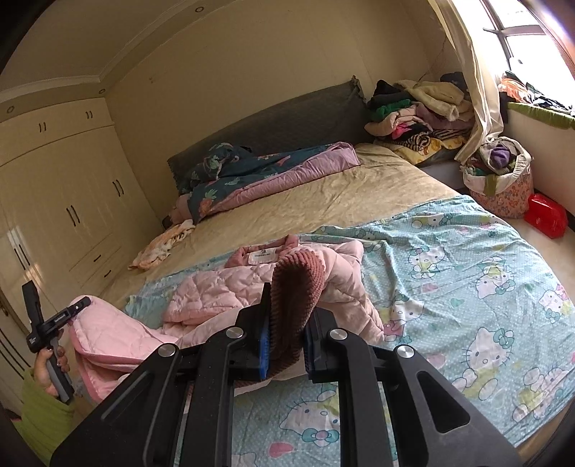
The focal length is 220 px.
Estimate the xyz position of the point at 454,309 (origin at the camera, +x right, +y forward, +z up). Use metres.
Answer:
(0.285, 0.277, -0.125)

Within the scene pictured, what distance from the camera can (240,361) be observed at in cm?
6.5

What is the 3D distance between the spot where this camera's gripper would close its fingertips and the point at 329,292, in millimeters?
25

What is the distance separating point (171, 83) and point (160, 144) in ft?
2.554

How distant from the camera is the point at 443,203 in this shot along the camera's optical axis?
550 mm

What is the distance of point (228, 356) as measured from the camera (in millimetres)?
64

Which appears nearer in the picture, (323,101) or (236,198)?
(236,198)

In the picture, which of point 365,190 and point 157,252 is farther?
point 157,252

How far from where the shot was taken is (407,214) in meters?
0.591

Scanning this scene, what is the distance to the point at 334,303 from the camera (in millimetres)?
131

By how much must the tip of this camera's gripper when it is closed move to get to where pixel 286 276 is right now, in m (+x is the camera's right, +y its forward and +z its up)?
(-0.001, -0.045, 0.021)

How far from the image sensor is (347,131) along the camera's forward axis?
1774 millimetres

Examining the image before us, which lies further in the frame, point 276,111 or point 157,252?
point 276,111

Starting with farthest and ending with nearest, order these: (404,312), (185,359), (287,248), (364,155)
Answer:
(364,155) > (287,248) > (404,312) > (185,359)

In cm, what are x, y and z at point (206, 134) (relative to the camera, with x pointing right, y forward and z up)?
(-87.5, 213.3, 111.3)

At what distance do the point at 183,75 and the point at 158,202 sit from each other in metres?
1.657

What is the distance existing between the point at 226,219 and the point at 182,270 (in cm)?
47.9

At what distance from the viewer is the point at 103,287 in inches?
64.84

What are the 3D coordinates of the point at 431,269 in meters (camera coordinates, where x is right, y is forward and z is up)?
(0.300, 0.383, -0.069)

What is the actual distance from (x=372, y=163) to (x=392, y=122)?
1.589 feet

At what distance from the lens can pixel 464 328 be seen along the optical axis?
0.783 ft

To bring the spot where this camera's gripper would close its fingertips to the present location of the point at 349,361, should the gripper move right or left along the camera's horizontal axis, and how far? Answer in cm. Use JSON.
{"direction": "right", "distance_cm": 1.9}

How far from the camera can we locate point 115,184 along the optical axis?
208.4cm

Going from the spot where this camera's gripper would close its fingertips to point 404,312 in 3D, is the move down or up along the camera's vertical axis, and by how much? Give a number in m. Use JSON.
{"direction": "down", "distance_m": 0.095}

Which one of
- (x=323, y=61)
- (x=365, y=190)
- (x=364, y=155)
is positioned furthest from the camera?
(x=323, y=61)

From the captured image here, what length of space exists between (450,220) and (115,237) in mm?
2828

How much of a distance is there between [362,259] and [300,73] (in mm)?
2099
